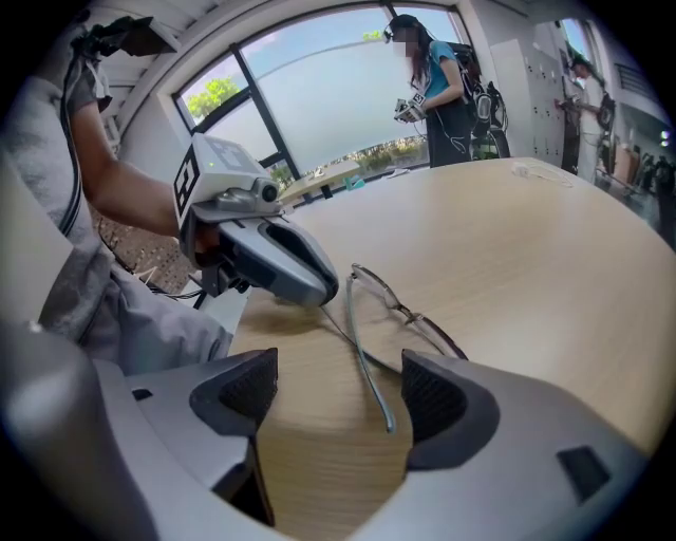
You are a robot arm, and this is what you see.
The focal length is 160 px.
Question: I'm wondering how far the spot at pixel (470, 253) is from the spot at pixel (255, 262).
A) 74.2 centimeters B) 22.7 centimeters C) 41.0 centimeters D) 12.5 centimeters
Answer: B)

Question: How far is the spot at pixel (364, 209) beyond the spot at pixel (361, 245) as seen from the camera?
A) 16.7 centimeters B) 4.0 centimeters C) 2.0 centimeters D) 8.2 centimeters
Answer: D)

Question: How far from the camera would you say the spot at pixel (446, 213) is?
A) 21.8 centimeters B) 43.5 centimeters
Answer: A)

Question: Estimate the distance between the camera and the spot at pixel (255, 262).
A) 12.0 centimeters B) 6.7 centimeters
Answer: A)

Question: Need depth of the spot at pixel (470, 253) from the camera.
A) 5.5 centimeters B) 9.2 centimeters C) 25.9 centimeters D) 15.4 centimeters
Answer: D)

Question: Estimate the distance between the camera and the spot at pixel (454, 319).
A) 7.6 centimeters B) 11.4 centimeters
Answer: B)

Question: Estimate depth: the spot at pixel (262, 306).
A) 11.1 centimeters B) 20.8 centimeters
Answer: B)

